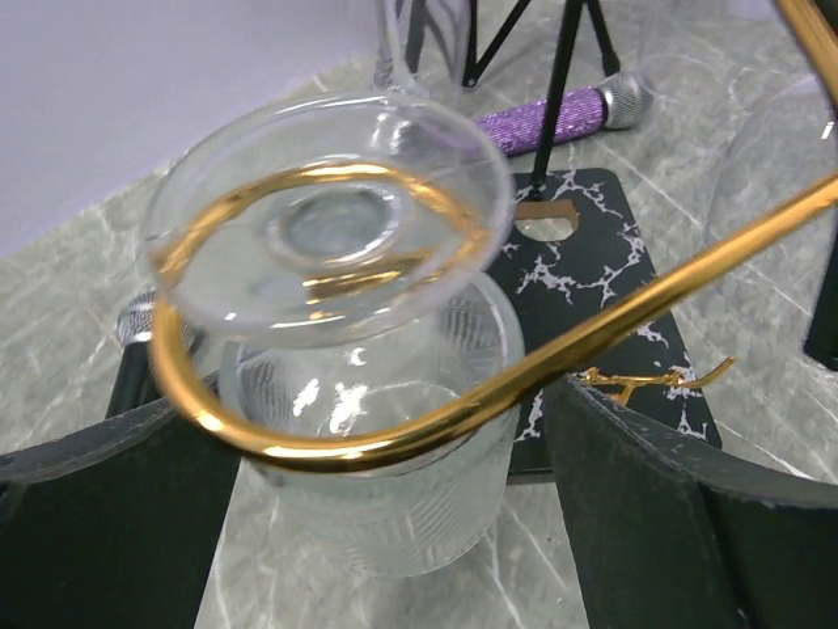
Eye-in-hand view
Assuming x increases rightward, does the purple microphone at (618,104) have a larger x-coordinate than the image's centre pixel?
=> yes
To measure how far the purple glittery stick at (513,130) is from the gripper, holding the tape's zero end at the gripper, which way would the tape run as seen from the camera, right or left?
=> right
